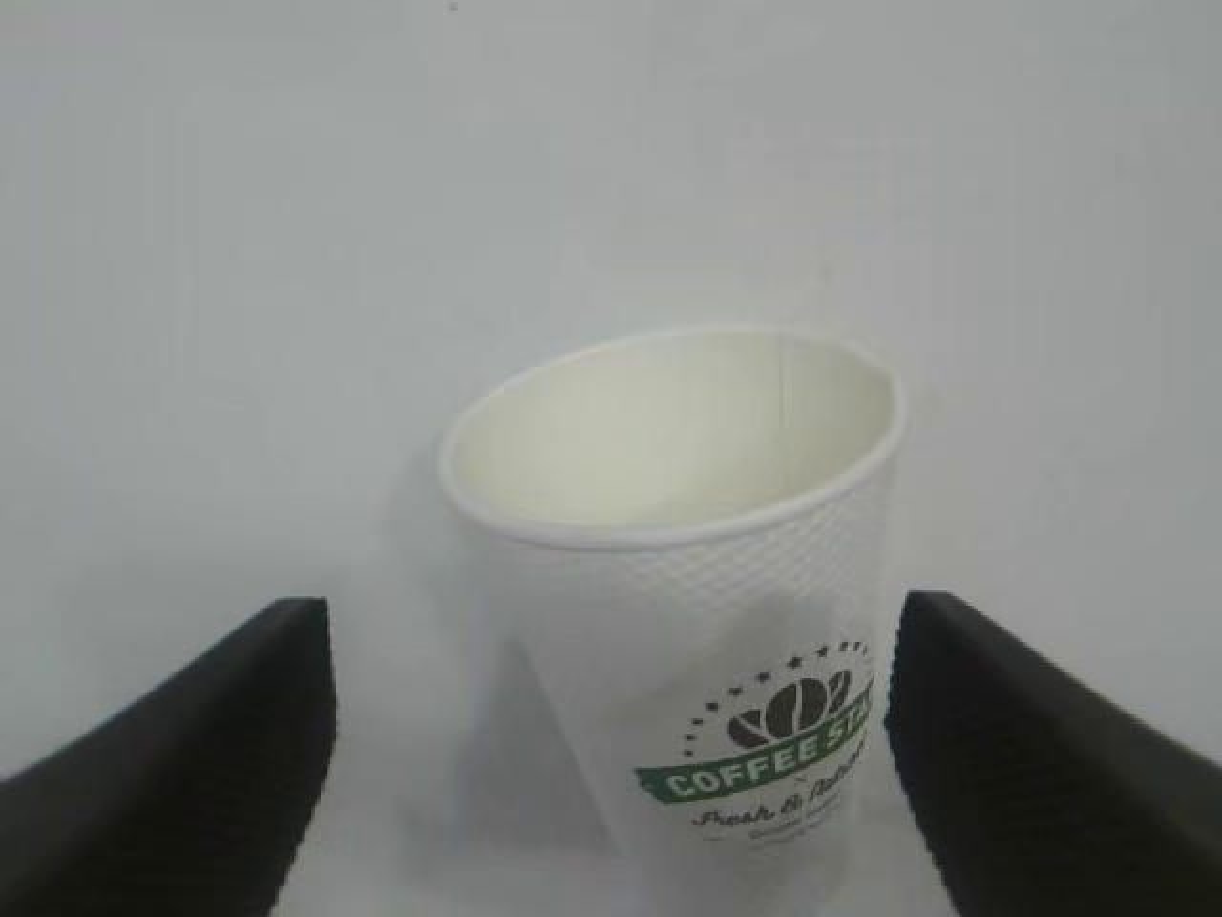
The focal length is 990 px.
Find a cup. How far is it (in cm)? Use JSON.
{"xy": [707, 574], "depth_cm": 14.9}
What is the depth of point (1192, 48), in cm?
21.3
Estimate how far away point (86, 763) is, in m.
0.082
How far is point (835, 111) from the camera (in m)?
0.234
